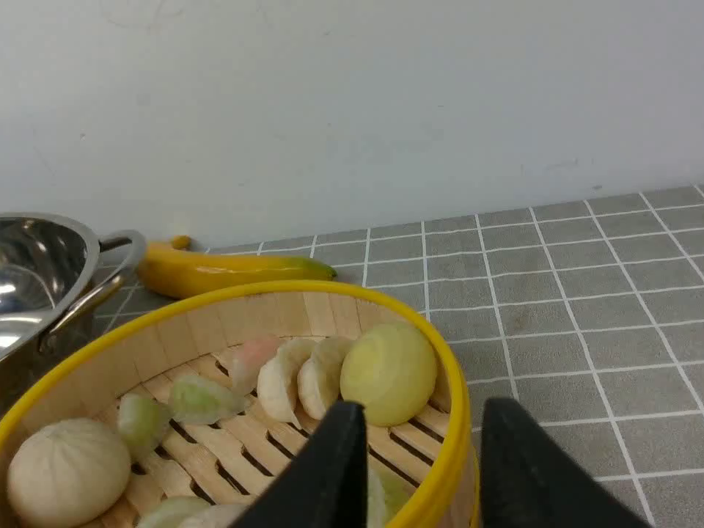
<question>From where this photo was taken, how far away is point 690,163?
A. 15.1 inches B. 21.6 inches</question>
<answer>B</answer>
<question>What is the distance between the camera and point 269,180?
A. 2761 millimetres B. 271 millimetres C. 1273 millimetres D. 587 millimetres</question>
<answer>D</answer>
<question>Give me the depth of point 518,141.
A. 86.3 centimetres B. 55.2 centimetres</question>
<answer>B</answer>
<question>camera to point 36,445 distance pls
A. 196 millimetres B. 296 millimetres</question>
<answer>B</answer>
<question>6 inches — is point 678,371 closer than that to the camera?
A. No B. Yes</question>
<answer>A</answer>
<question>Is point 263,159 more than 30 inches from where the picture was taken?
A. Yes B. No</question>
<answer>B</answer>
